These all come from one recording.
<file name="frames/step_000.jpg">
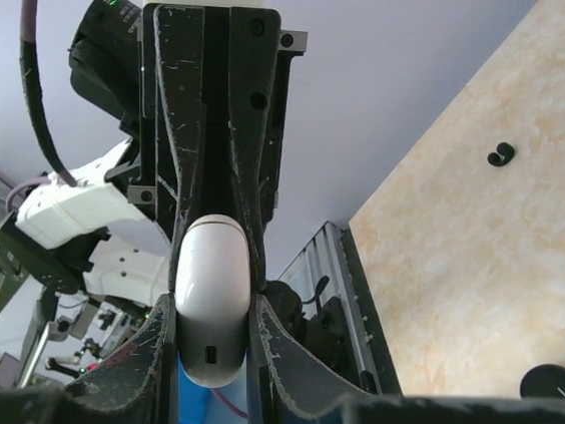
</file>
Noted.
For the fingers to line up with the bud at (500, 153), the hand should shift 11.6 inches to the right.
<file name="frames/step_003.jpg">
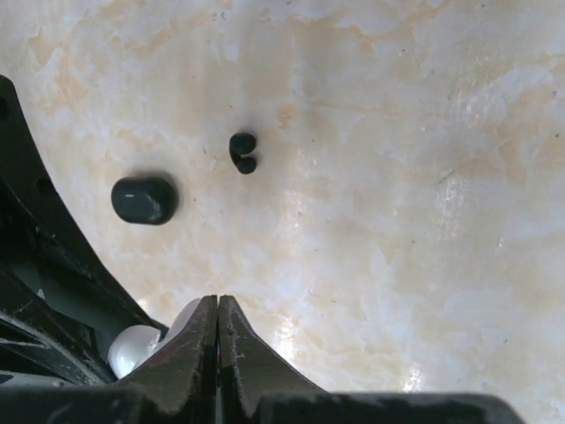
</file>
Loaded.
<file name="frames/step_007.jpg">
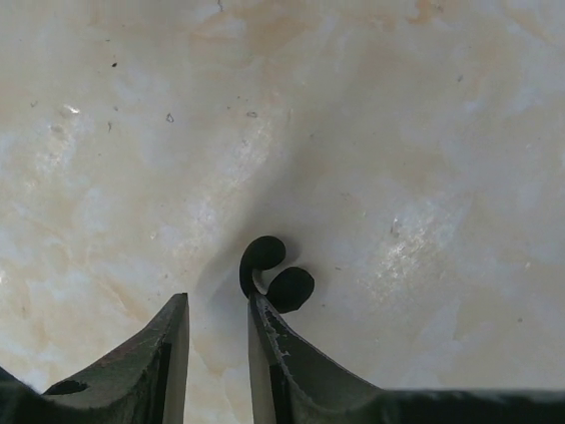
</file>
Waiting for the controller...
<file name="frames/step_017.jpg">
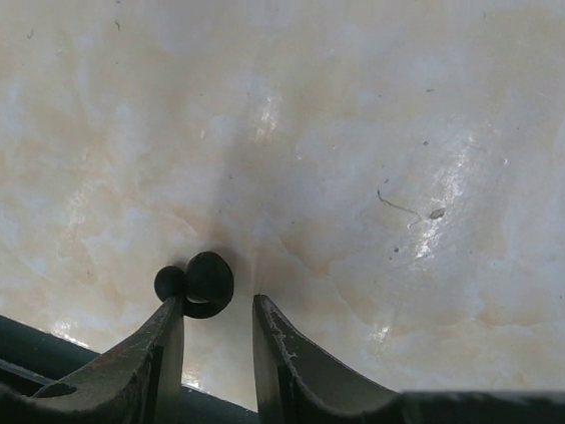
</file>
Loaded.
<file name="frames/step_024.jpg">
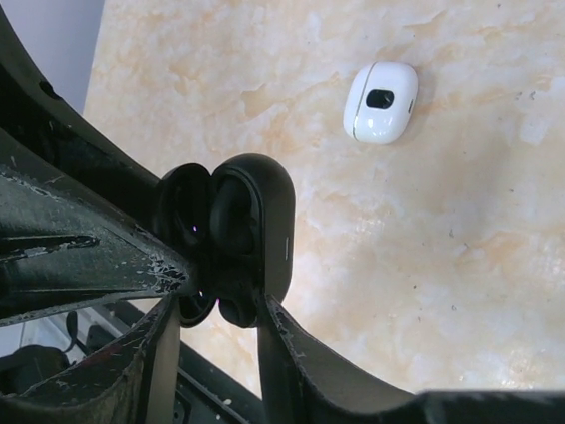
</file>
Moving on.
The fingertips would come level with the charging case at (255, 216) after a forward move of 0.6 inches.
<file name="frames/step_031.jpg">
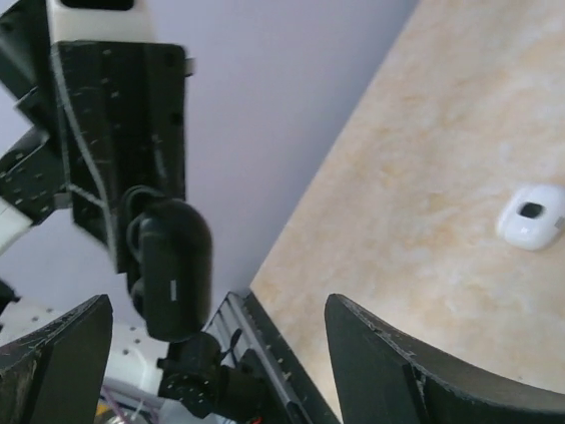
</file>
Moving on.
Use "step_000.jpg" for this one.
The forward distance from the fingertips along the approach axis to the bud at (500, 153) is 11.5 inches.
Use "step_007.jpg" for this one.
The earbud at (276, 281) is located 0.9 inches from the end effector's fingertips.
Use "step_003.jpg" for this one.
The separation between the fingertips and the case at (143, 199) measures 8.2 inches.
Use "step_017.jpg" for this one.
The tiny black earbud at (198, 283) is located 0.4 inches from the end effector's fingertips.
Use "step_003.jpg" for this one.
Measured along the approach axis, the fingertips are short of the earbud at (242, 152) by 5.7 inches.
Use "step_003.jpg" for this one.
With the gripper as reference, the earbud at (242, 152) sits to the right.
